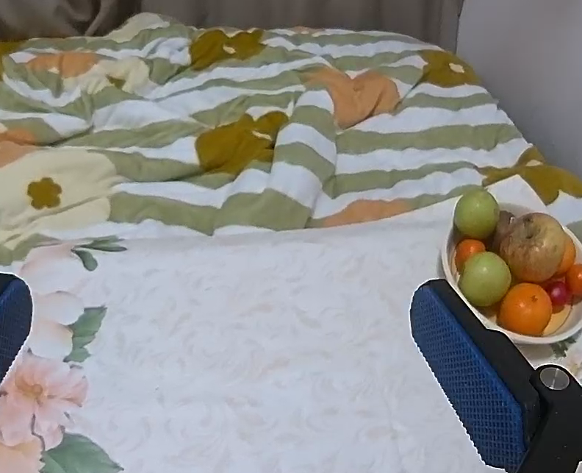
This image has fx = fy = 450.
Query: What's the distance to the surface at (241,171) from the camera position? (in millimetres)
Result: 830
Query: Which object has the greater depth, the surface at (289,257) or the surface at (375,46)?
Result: surface at (375,46)
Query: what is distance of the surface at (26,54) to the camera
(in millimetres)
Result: 983
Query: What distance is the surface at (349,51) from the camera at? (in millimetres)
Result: 1236
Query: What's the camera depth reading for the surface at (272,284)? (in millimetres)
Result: 466
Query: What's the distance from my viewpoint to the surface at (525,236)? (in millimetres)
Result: 419
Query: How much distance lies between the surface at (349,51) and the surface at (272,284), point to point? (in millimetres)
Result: 984
